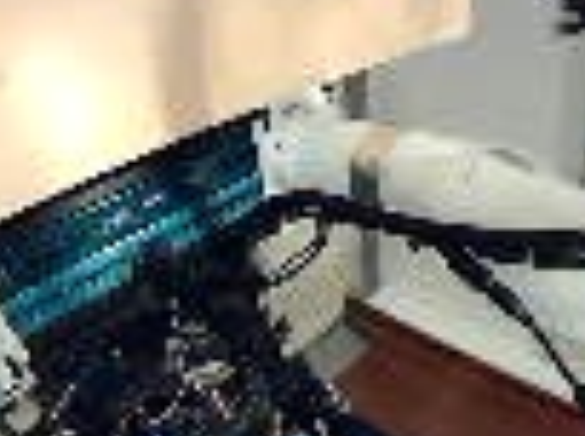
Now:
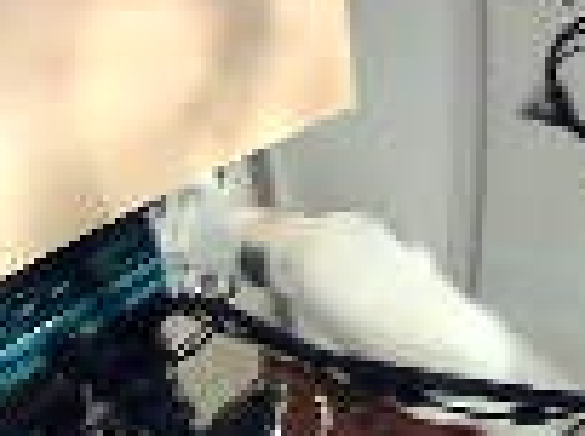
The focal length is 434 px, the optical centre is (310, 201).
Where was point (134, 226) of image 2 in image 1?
[234, 140]
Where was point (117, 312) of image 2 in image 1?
[212, 227]
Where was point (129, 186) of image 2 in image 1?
[225, 96]
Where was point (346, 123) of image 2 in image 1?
[450, 62]
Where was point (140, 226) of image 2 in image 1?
[240, 140]
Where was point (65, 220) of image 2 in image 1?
[163, 121]
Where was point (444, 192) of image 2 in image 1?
[550, 141]
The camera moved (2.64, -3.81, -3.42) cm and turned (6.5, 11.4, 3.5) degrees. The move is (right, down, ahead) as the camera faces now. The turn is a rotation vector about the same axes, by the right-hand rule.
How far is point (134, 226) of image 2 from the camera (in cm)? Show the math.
Same point in image 1: (234, 140)
Lens distortion: too large to triangulate
Estimated depth ≈ 49.0 cm
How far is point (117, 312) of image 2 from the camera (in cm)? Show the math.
Same point in image 1: (212, 227)
Lens distortion: too large to triangulate
Estimated depth ≈ 49.0 cm
